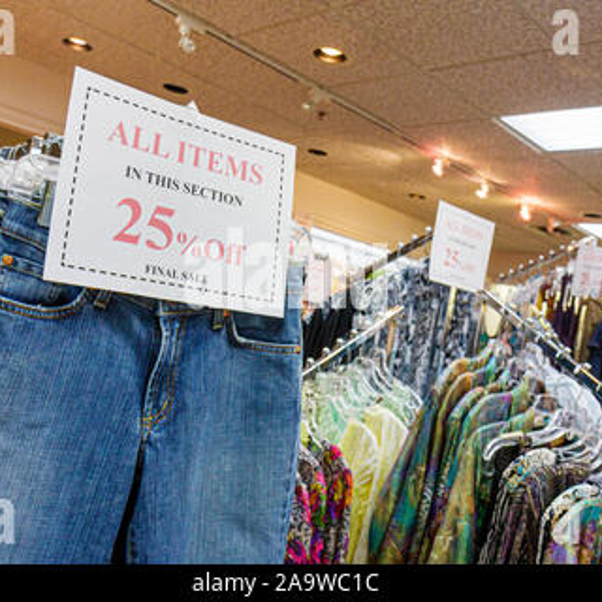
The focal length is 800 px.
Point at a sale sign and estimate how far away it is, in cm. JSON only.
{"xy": [170, 202], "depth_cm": 93.7}
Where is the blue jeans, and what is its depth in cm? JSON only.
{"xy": [100, 424], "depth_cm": 92.9}
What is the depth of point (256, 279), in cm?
98.9
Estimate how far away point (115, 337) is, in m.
0.94
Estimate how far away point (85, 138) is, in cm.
88.3
